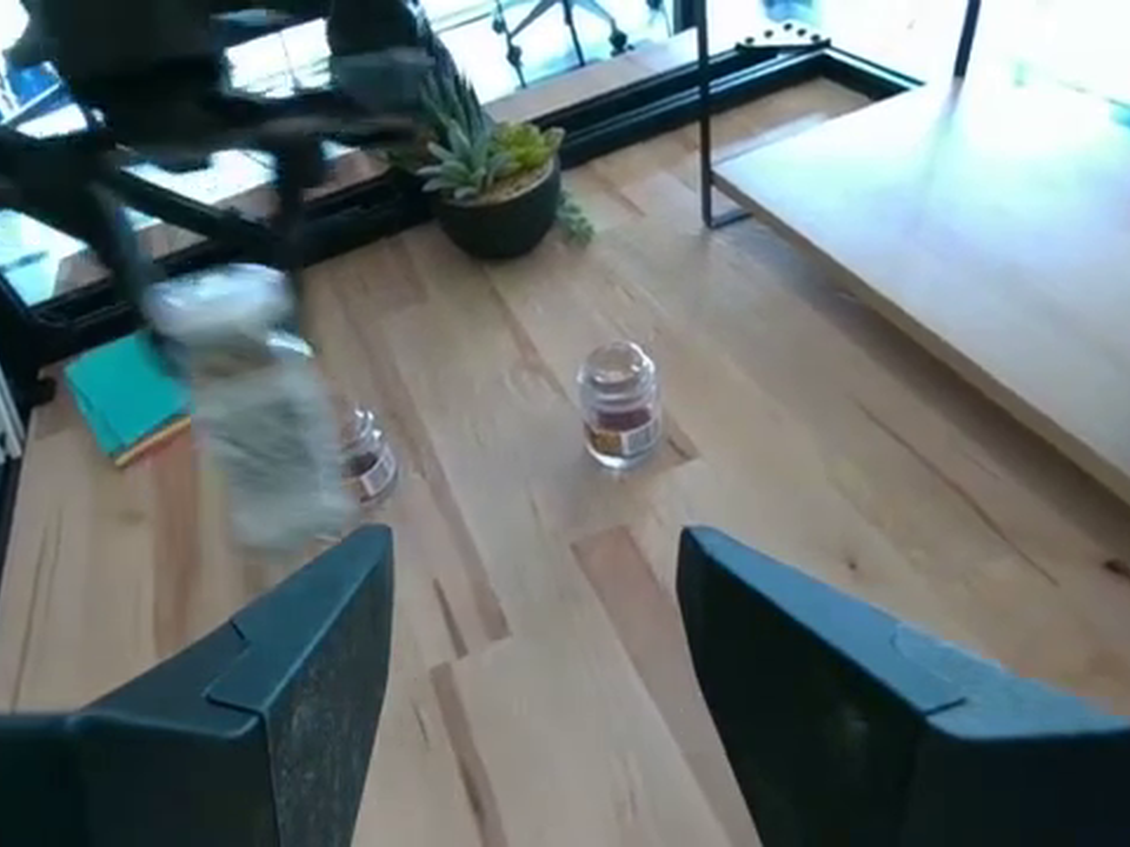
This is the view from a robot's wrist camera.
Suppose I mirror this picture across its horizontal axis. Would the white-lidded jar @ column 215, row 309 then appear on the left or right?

left

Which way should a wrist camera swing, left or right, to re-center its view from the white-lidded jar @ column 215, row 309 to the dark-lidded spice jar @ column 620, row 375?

right

